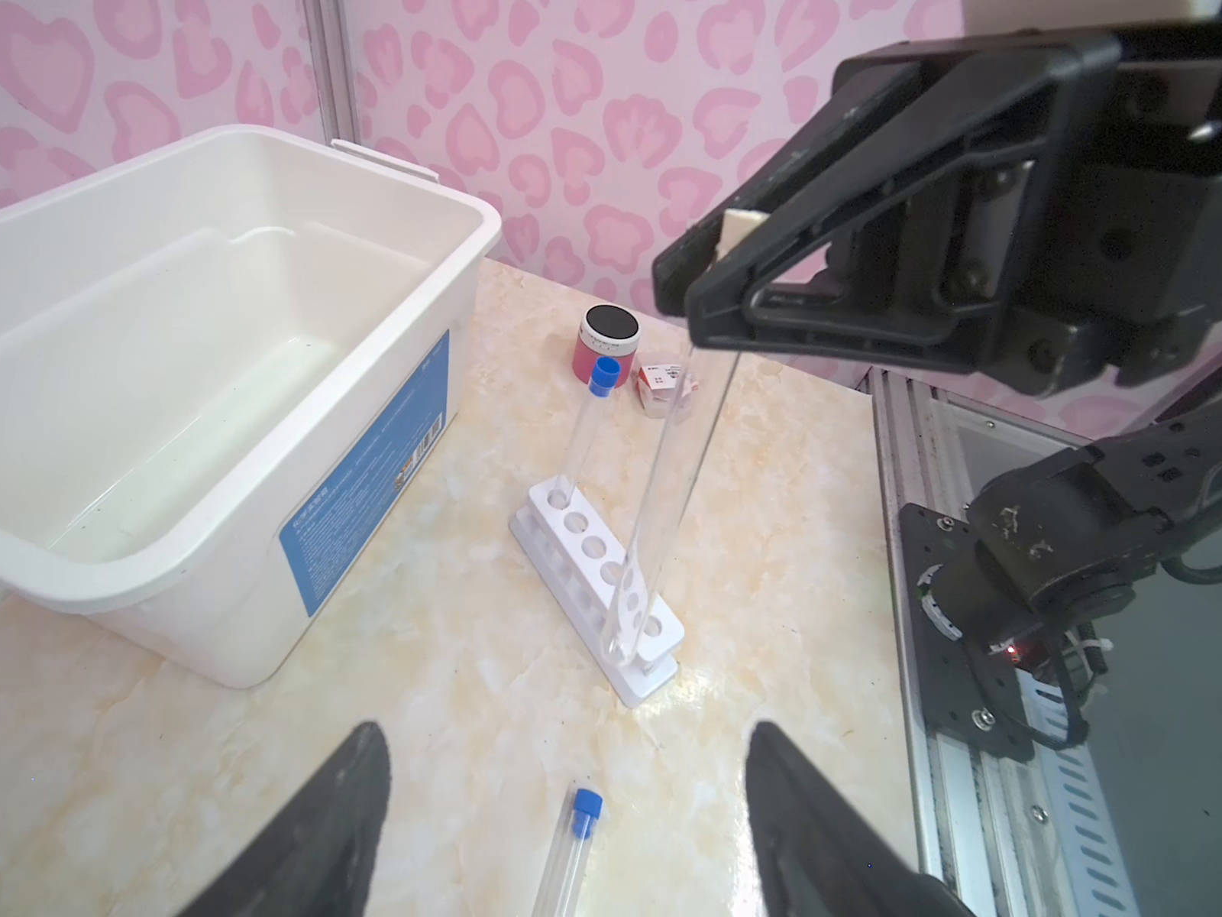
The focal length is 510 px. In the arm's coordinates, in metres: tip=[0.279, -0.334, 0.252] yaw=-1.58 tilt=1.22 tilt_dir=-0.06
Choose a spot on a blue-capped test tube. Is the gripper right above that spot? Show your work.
Blue-capped test tube: pixel (563, 880)
Spot straight below the gripper: (493, 892)
Offset right in the image ≈ 0.038 m
Offset up in the image ≈ 0.005 m
Image right, in the arm's axes = (cos(yaw), sin(yaw)) = (cos(-1.58), sin(-1.58)) = (-0.009, -1.000)
Image up, in the arm's axes = (-sin(yaw), cos(yaw)) = (1.000, -0.009)
Move = offset right · image right + offset up · image up = 0.038 · (-0.009, -1.000) + 0.005 · (1.000, -0.009) = (0.005, -0.038) m
Target = tip + move = (0.279, -0.334) + (0.005, -0.038) = (0.284, -0.372) m
Length of the move = √(0.005² + (-0.038)²) = 0.038 m
Lined up (within 0.02 m)? 0.038 ≥ 0.02, so no
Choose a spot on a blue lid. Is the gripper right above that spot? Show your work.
Blue lid: pixel (609, 371)
Spot straight below the gripper: (493, 892)
Offset right in the image ≈ 0.042 m
Offset up in the image ≈ 0.207 m
Image right, in the arm's axes = (cos(yaw), sin(yaw)) = (cos(-1.58), sin(-1.58)) = (-0.009, -1.000)
Image up, in the arm's axes = (-sin(yaw), cos(yaw)) = (1.000, -0.009)
Move = offset right · image right + offset up · image up = 0.042 · (-0.009, -1.000) + 0.207 · (1.000, -0.009) = (0.207, -0.044) m
Target = tip + move = (0.279, -0.334) + (0.207, -0.044) = (0.486, -0.378) m
Length of the move = √(0.207² + (-0.044)²) = 0.212 m
Lined up (within 0.02 m)? 0.212 ≥ 0.02, so no
